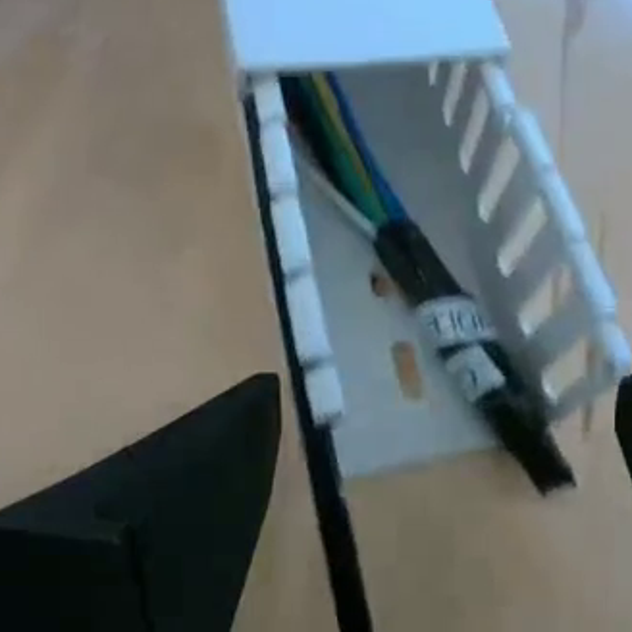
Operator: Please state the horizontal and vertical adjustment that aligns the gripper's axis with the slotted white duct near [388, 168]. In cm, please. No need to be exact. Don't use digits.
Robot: one centimetre left, then three centimetres up
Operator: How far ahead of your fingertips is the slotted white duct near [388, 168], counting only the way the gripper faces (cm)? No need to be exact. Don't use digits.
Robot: seven centimetres
